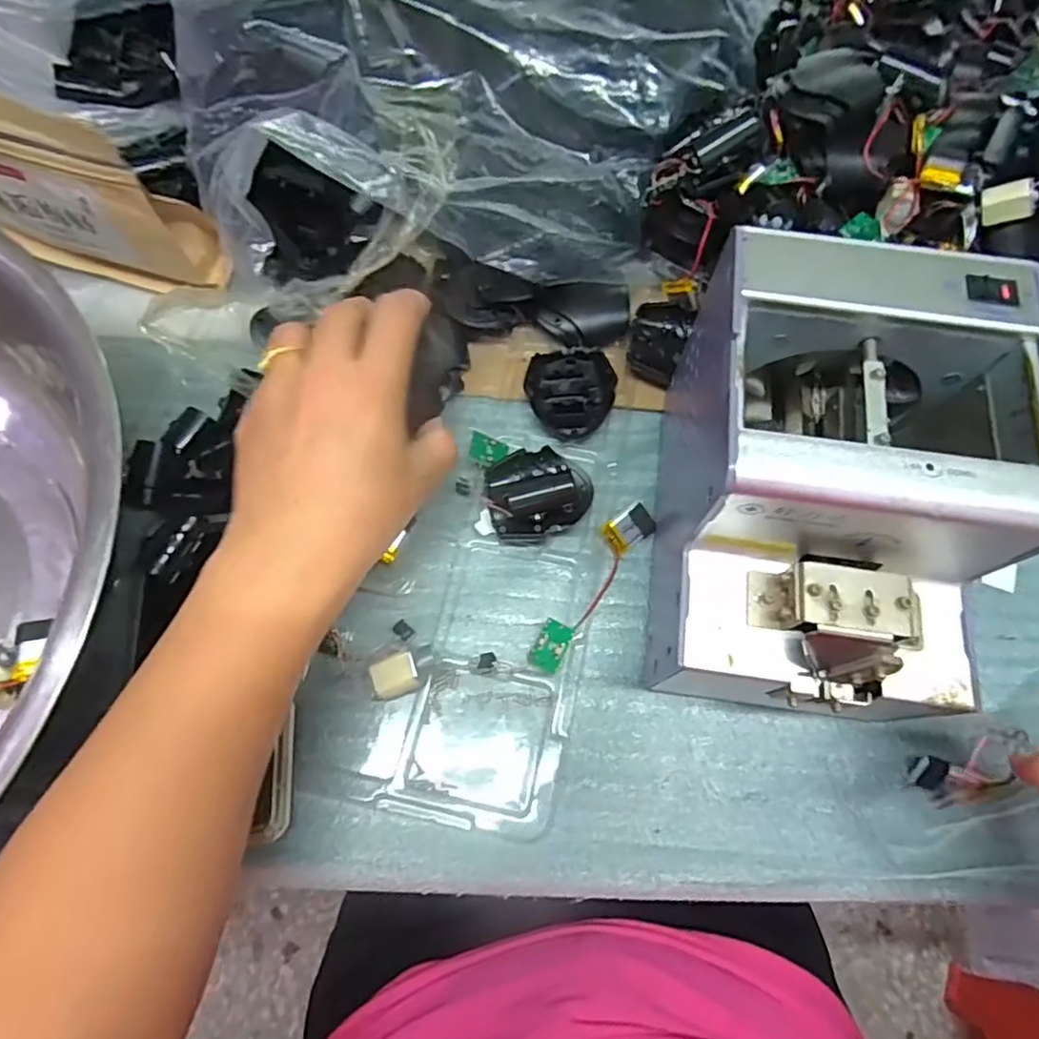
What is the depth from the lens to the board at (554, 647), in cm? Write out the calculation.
Edge pixels: (562, 622), (539, 671)
Actual size parallel to the image plane ≈ 2.8 cm
Apparent size = sqrt((562 - 539)^2 + (671 - 622)^2) = 54 px
Focal length ≈ 630 px
Depth = focal length * actual size / apparent size = 630 * 2.8 / 54 = 32.7 cm
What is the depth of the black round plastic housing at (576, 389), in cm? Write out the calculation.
Edge pixels: (522, 386), (617, 386)
Actual size parallel to the image plane ≈ 5.8 cm
Apparent size = 617 - 522 = 95 px
Depth = focal length * actual size / apparent size = 630 * 5.8 / 95 = 38.5 cm
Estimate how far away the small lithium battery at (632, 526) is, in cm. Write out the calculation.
Edge pixels: (606, 544), (651, 514)
Actual size parallel to the image plane ≈ 3.1 cm
Apparent size = sqrt((651 - 606)^2 + (544 - 514)^2) = 54 px
Depth = focal length * actual size / apparent size = 630 * 3.1 / 54 = 36.2 cm
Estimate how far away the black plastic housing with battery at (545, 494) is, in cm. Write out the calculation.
Edge pixels: (483, 494), (593, 494)
Actual size parallel to the image plane ≈ 6.4 cm
Apparent size = 593 - 483 = 110 px
Depth = focal length * actual size / apparent size = 630 * 6.4 / 110 = 36.7 cm
